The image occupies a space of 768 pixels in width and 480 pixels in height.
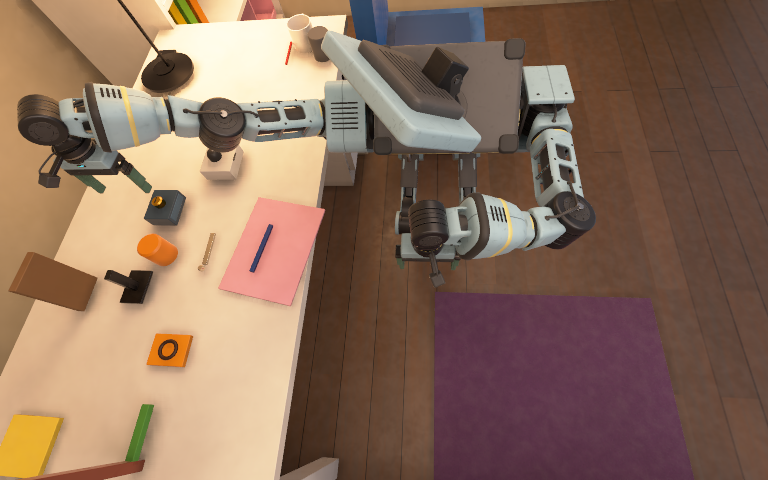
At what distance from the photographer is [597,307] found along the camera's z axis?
1.644 metres

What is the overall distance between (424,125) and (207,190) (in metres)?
0.843

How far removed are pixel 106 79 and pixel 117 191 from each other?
1107 millimetres

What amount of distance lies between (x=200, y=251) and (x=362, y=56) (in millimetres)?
737

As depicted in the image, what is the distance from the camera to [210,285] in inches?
40.90

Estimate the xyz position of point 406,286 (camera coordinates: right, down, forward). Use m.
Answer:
(0.109, 0.225, 1.790)

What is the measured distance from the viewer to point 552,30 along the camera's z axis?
94.77 inches

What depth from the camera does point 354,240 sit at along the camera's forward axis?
1921mm

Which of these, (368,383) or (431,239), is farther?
(368,383)

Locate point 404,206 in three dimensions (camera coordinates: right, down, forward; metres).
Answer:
(0.079, -0.129, 1.422)

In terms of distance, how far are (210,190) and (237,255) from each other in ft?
0.879

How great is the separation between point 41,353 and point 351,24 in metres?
2.559

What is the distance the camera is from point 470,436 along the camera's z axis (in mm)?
1487

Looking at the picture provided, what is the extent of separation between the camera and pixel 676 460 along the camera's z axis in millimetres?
1387

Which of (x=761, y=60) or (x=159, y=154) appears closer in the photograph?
(x=159, y=154)

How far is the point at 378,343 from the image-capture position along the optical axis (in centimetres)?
169.1

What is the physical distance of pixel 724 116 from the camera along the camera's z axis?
6.578ft

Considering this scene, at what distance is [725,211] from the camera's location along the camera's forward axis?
178.3 cm

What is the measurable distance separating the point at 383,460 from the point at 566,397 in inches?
31.03

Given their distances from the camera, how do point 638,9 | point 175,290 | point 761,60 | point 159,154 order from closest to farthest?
point 175,290
point 159,154
point 761,60
point 638,9

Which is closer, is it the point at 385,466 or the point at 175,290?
the point at 175,290

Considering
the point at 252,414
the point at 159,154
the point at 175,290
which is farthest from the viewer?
the point at 159,154

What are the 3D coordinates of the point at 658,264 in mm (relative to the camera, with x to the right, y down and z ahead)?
(1271, 113, 1711)
